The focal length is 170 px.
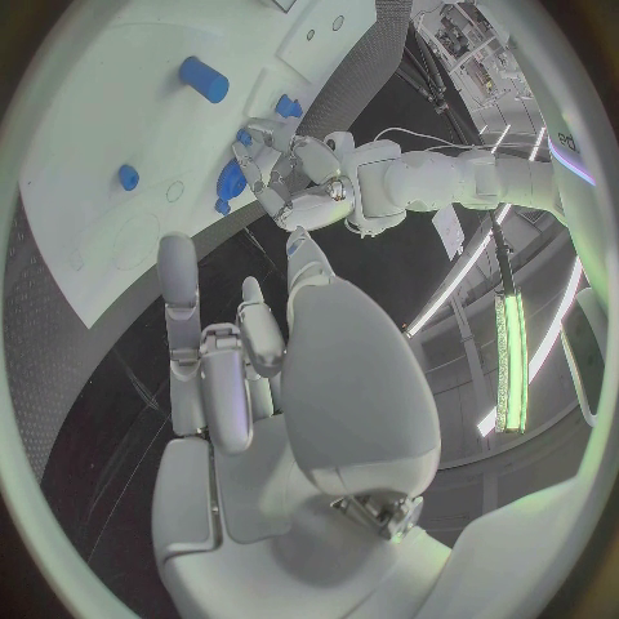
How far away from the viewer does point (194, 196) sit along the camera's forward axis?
7.28 inches

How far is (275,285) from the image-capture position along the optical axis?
101.1 cm

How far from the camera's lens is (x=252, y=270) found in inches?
37.06

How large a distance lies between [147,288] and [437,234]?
1375 millimetres

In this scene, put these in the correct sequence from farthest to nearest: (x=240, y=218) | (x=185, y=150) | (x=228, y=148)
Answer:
(x=240, y=218) > (x=228, y=148) > (x=185, y=150)

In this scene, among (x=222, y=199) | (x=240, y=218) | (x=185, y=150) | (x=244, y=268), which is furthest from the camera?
(x=244, y=268)

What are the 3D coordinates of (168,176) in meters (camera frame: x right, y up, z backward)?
(-0.137, 0.108, -0.125)

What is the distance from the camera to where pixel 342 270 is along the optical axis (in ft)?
3.353

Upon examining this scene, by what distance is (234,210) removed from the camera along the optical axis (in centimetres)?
32.0

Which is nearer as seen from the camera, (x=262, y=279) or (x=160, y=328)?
(x=160, y=328)

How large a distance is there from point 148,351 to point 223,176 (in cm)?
70.8

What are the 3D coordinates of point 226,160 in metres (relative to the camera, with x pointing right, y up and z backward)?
(-0.105, 0.162, -0.191)

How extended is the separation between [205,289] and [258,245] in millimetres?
370

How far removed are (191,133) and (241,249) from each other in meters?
0.868

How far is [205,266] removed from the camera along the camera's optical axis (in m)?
0.777

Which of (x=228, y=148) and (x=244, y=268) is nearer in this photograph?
(x=228, y=148)

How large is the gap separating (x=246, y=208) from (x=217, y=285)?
0.528 m

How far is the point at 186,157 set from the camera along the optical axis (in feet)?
0.428

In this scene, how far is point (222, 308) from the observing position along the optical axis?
783 mm

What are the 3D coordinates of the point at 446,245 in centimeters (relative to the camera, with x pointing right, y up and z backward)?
(96.6, 34.1, -91.1)

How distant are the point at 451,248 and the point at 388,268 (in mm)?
512

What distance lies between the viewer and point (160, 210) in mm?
145
